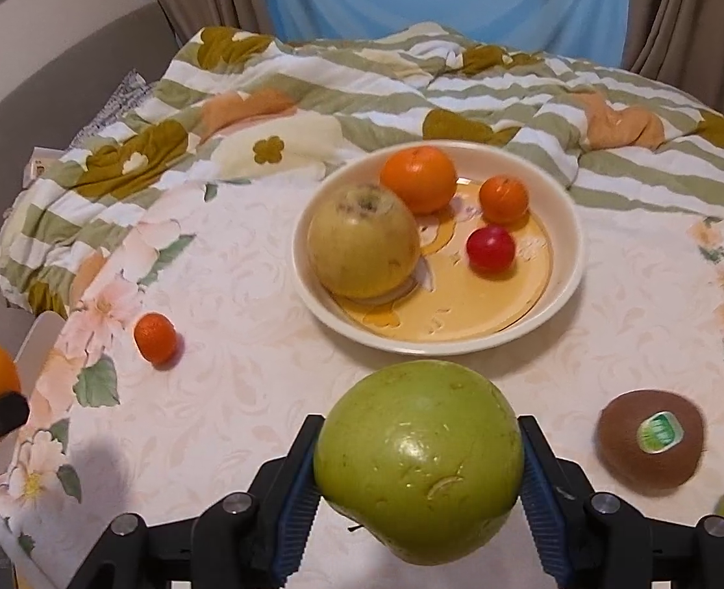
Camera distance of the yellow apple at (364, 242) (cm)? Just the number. 22.3
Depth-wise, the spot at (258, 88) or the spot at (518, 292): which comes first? spot at (518, 292)
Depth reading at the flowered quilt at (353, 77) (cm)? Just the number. 84.2
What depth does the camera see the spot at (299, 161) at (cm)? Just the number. 72.5
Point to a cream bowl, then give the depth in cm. (567, 272), 22.2 centimeters
